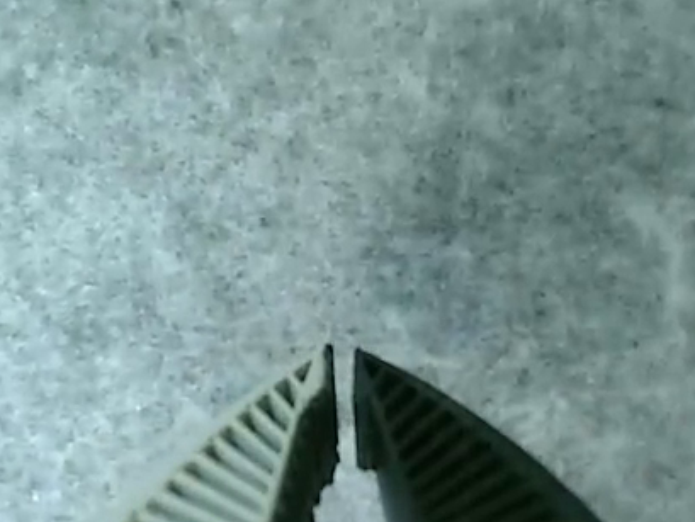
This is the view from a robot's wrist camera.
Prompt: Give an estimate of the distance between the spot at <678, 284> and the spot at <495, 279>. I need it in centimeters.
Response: 3.2 centimeters

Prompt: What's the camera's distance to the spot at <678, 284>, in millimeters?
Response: 128 millimeters

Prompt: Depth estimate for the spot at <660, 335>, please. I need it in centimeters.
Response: 13.1 centimeters

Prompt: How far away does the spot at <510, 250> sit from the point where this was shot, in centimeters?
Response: 13.2 centimeters

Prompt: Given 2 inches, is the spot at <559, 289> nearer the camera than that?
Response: no

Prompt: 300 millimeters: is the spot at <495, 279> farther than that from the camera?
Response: no

